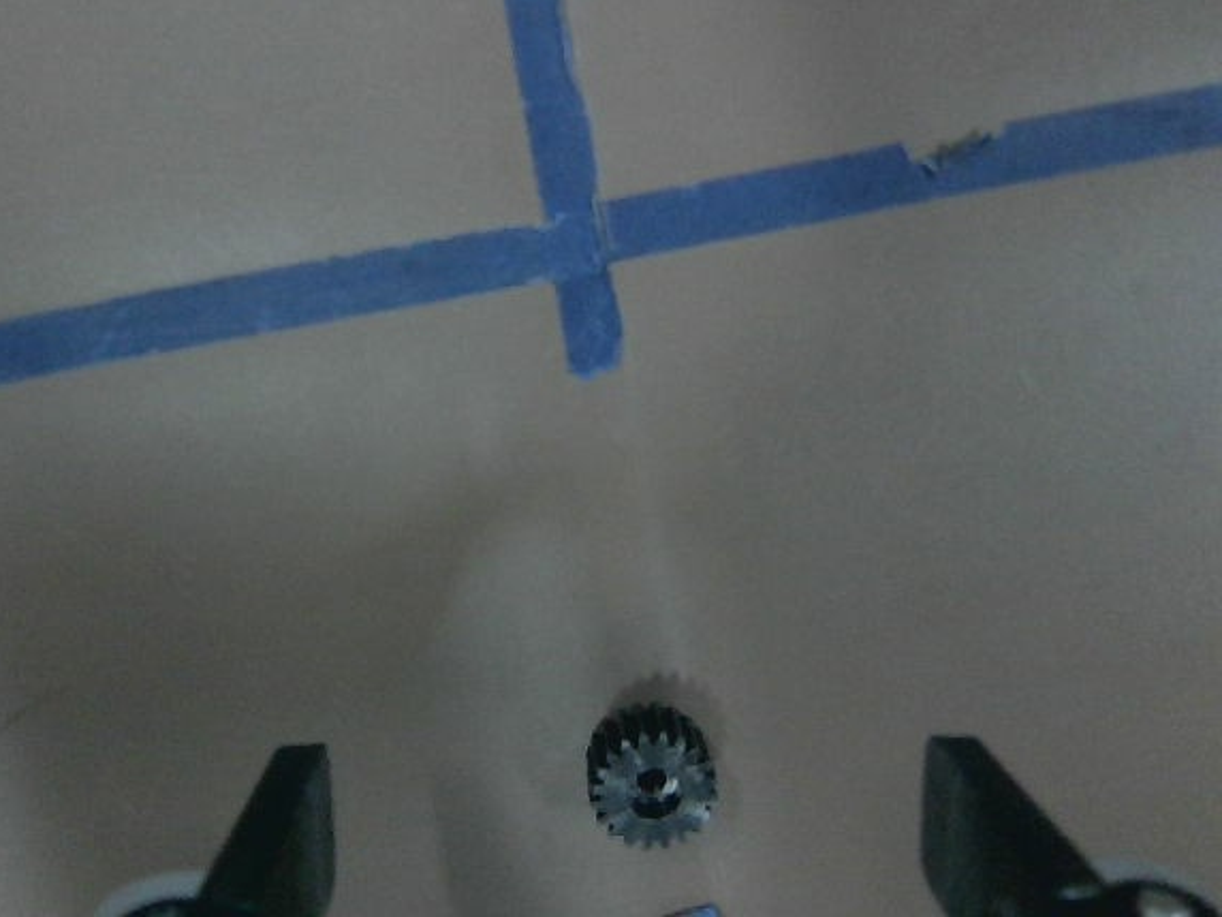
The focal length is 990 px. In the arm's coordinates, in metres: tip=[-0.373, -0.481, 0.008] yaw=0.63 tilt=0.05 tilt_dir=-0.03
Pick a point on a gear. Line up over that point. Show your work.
Gear: pixel (650, 768)
Going straight down, the gripper lands at: (614, 732)
Offset right in the picture ≈ 0.006 m
Offset up in the picture ≈ -0.007 m
Picture right, in the arm's axes = (cos(yaw), sin(yaw)) = (cos(0.63), sin(0.63)) = (0.808, 0.589)
Picture up, in the arm's axes = (-sin(yaw), cos(yaw)) = (-0.589, 0.808)
Move = offset right * picture right + offset up * picture up = 0.006 * (0.808, 0.589) + (-0.007) * (-0.589, 0.808) = (0.009, -0.002) m
New position = tip + move = (-0.373, -0.481) + (0.009, -0.002) = (-0.364, -0.483) m
Length of the move = sqrt(0.009^2 + (-0.002)^2) = 0.009 m
Lined up to begin with (within 0.02 m)? 0.009 < 0.02, so yes
